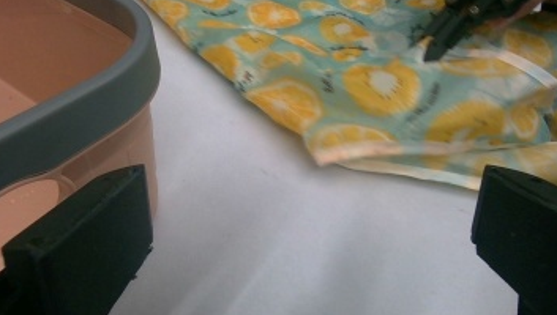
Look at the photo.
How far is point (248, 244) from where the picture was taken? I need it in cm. 16.0 cm
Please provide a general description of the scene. The photo shows a white surface with a light teal cloth printed with yellow citrus fruit lying across the upper right. A pinkish-brown container with a grey rim stands at the left. Two dark gripper fingers are visible at the lower left and right edges, and another dark object is near the cloth at the top right.
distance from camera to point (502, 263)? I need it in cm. 7.7 cm
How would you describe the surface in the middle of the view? It is a plain, smooth-looking white surface with faint shadows or creases.
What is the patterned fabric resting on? The patterned fabric is resting on a white surface.
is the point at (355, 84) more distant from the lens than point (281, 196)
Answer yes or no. yes
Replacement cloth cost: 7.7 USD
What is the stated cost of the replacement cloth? 7.7 USD
